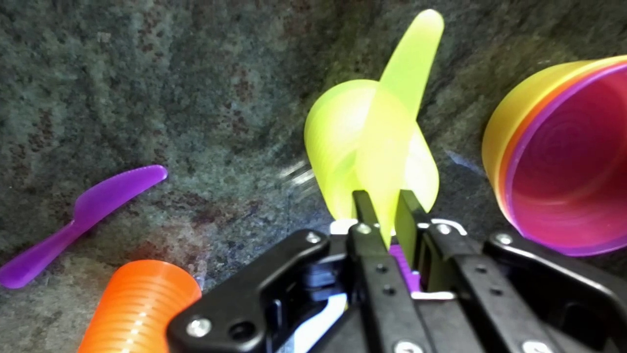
**Is it the spot at (341, 212) or the spot at (528, 148) that's farther from the camera?**
The spot at (528, 148) sits farther back.

**Between the spot at (312, 40) and the spot at (166, 214), which is at greater depth?**
I think the spot at (166, 214).

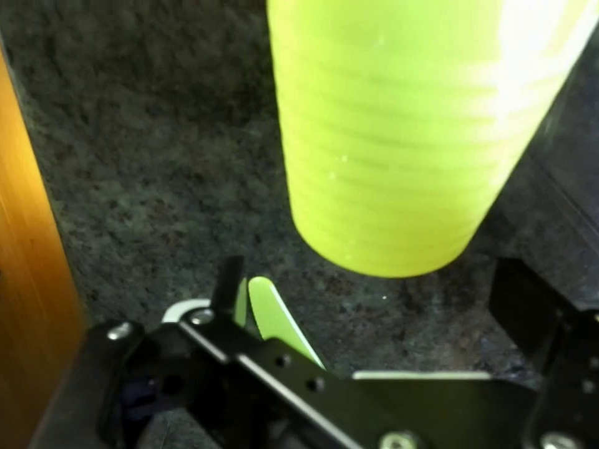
**Is it the spot at (82, 20) or the spot at (141, 173) that's farther from the camera?**
The spot at (141, 173) sits farther back.

**Between the spot at (210, 275) and the spot at (67, 333), which is at greater depth?**
I think the spot at (67, 333).

